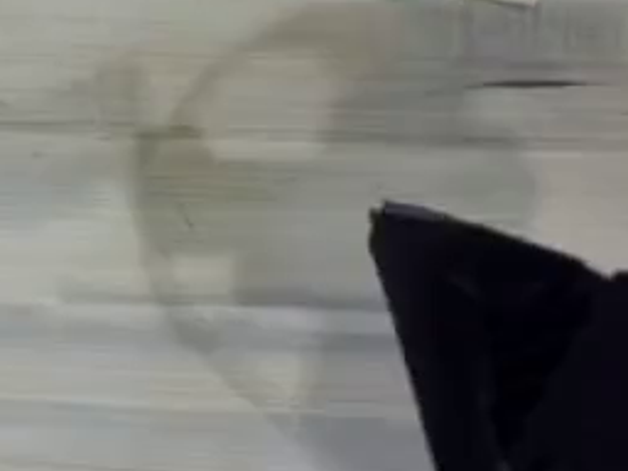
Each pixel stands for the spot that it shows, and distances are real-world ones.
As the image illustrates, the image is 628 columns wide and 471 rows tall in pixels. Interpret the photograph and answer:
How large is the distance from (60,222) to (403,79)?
0.637ft

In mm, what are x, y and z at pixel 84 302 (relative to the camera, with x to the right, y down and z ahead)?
(-122, 37, 471)

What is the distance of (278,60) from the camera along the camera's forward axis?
463 millimetres

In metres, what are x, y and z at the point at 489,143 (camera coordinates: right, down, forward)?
(0.088, -0.048, 0.482)

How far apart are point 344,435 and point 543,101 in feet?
0.67

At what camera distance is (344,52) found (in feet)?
1.53

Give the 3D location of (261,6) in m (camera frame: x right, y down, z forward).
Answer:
(-0.027, -0.118, 0.458)

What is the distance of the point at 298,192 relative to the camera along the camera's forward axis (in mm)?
475

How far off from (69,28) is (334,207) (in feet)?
0.55

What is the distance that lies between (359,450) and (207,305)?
11.2 cm

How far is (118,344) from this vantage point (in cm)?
47.6

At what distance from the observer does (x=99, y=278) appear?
0.47m

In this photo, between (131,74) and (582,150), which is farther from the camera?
(582,150)

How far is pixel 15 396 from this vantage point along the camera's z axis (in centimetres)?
47.4

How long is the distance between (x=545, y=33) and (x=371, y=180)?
0.378 ft

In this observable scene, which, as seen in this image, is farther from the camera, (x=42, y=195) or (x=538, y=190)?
(x=538, y=190)

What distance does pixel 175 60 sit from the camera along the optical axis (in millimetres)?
457

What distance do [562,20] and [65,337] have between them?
306mm

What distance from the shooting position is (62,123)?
0.46m

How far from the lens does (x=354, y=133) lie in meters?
0.47
